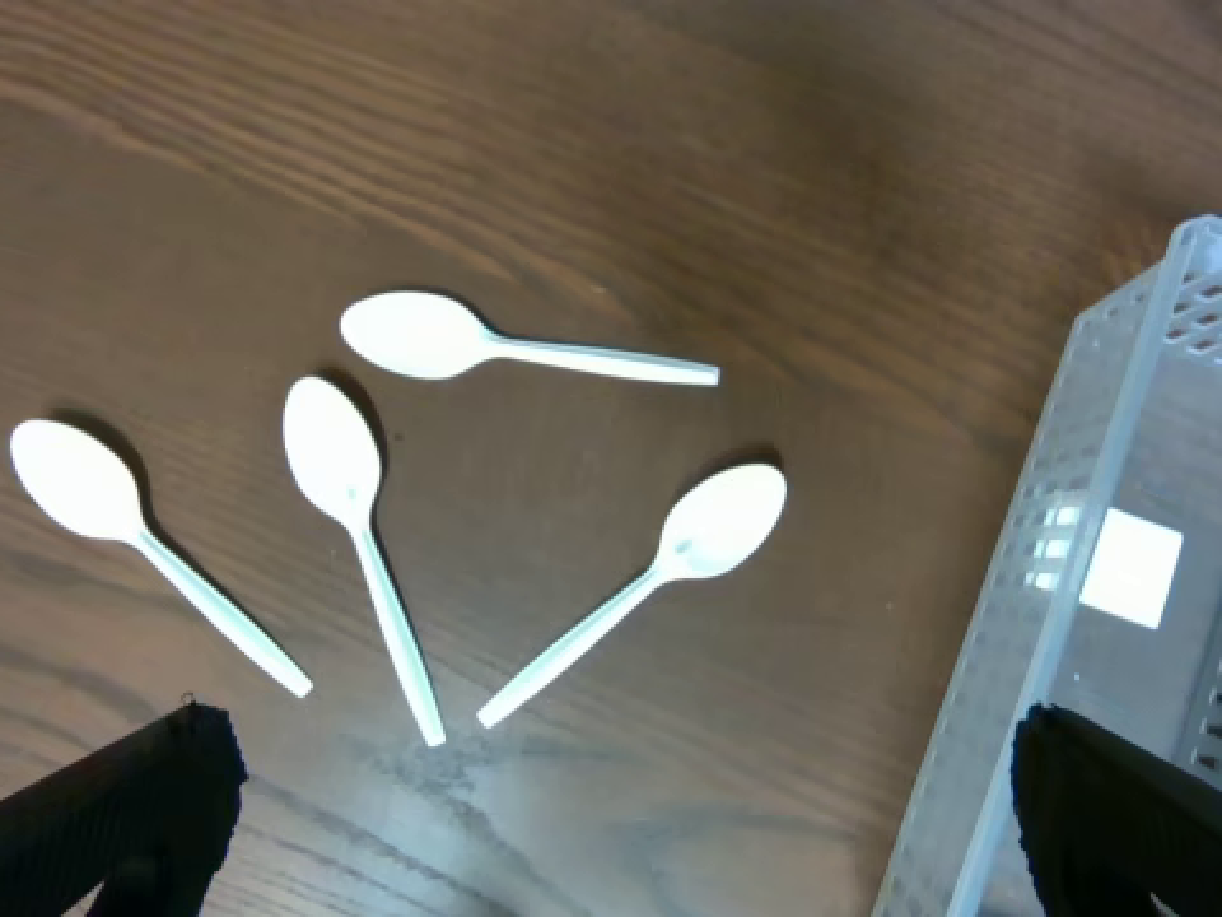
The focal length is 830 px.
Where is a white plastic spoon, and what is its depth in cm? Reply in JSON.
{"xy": [332, 444], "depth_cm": 36.4}
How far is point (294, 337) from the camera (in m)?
0.377
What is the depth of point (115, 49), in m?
0.391
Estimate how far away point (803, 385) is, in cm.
37.8
